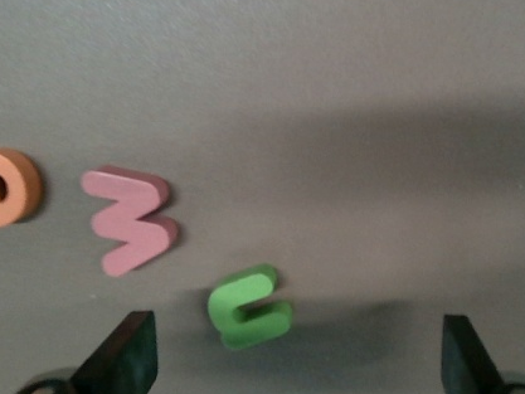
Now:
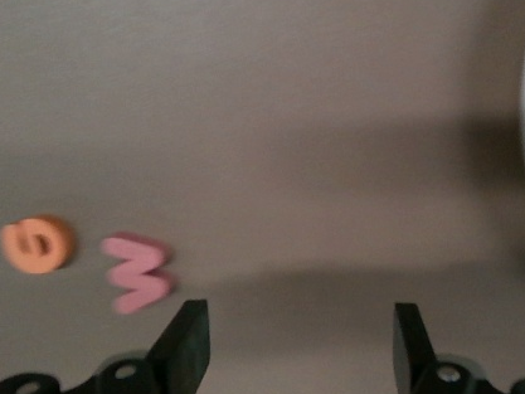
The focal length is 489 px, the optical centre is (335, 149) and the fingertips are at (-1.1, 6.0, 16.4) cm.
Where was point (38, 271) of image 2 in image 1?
out of view
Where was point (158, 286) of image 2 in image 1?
[159, 236]
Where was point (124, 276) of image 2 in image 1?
[111, 224]
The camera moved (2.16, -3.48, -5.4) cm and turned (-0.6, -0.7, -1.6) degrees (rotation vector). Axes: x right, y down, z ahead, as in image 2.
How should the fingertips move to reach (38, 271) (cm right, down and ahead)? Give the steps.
Same point in image 1: out of view, so can't triangulate
Depth by eye ≈ 21.1 cm
Right of the camera ≈ -13.0 cm
Down from the camera ≈ 5.3 cm
Offset = (right, down, depth) − fingertips = (-13.0, 5.3, 21.1) − (-1.1, 6.0, 16.4) = (-11.9, -0.7, 4.7) cm
Between the fingers? no
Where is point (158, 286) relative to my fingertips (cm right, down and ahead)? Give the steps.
Same point in image 1: (159, 236)
Lens distortion: small
With the camera's turn undone = (159, 236) rotated by (0.6, 0.7, 1.6) degrees = (164, 226)
Disparity in y = 226 − 286 = -60 px
Pixels from centre = 226 − 149 = 77 px
Depth = (focal length × move down − pixels from centre × move ahead) ÷ disparity = (489 × (-3.48) − 77 × (-5.4)) ÷ (-60) = (-1701.72 − (-415.8)) ÷ (-60) = -1285.92 ÷ (-60) = 21.4 cm
Right of the camera = (x − centre x) × depth ÷ focal length = (158 − 335) × 21.4 ÷ 489 = -7.7 cm
Down from the camera = (y − centre y) × depth ÷ focal length = (286 − 149) × 21.4 ÷ 489 = 6.0 cm
Offset = (right, down, depth) − fingertips = (-7.7, 6.0, 21.4) − (-1.1, 6.0, 16.4) = (-6.6, 0.0, 5.0) cm
Between the fingers? no
